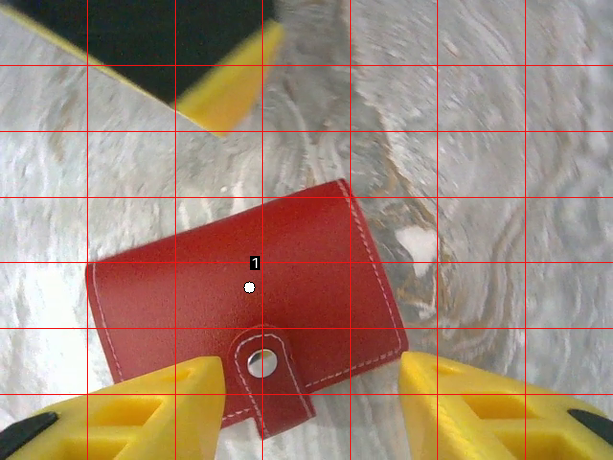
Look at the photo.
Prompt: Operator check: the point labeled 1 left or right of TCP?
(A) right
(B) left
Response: (B)

